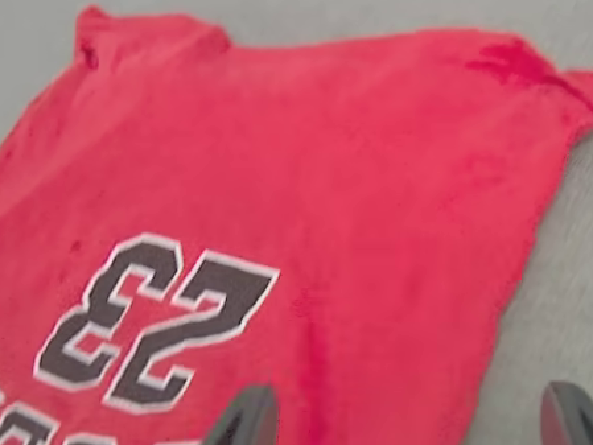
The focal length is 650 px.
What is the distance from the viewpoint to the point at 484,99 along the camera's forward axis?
31.1cm

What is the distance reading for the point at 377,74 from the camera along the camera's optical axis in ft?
1.124

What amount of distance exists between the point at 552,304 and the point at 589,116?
95 millimetres

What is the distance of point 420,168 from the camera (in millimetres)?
304

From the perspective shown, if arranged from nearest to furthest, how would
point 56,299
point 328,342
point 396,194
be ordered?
point 328,342
point 396,194
point 56,299

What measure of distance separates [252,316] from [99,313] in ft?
0.268

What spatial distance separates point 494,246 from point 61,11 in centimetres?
45.3

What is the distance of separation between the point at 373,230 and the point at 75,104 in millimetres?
232

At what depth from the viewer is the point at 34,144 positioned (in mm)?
426

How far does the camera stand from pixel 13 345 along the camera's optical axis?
32.7 cm

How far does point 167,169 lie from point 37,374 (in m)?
0.125

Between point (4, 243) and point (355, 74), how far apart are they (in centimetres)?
20.9

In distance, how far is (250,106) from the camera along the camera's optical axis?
37.3 cm

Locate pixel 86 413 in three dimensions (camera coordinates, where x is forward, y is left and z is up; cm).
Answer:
(27.9, 8.8, -8.0)

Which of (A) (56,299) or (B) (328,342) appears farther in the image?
(A) (56,299)

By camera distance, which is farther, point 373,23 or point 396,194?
point 373,23

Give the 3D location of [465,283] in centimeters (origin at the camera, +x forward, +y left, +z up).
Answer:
(25.7, -6.8, -2.3)

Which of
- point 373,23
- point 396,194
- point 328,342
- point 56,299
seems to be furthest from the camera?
point 373,23

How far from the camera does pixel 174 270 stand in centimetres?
32.1

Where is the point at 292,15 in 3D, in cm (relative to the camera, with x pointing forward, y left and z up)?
(44.8, 0.0, 13.0)

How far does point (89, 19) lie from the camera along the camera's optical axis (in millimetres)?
478

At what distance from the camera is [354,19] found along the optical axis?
0.421m
